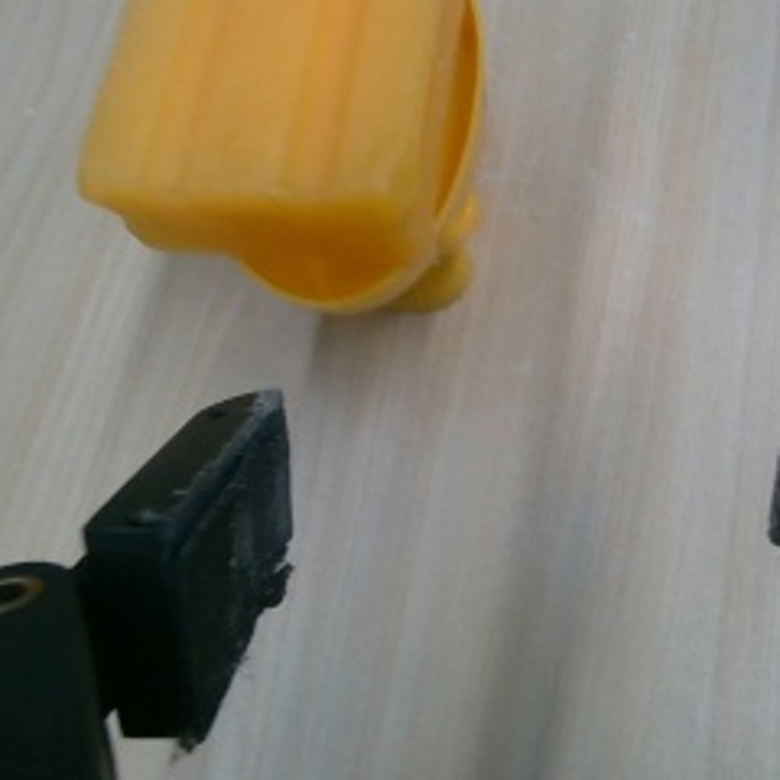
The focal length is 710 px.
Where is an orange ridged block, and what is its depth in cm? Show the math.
Pixel: (281, 141)
Edges: (82, 156), (472, 156)
Span in the image = 472 − 82 = 390 px
Real span ≈ 8.2 cm
Depth = focal length × real span / span in the image = 710 × 8.2 / 390 = 14.9 cm
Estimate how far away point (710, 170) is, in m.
0.218
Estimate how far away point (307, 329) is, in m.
0.221
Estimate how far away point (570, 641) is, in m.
0.185
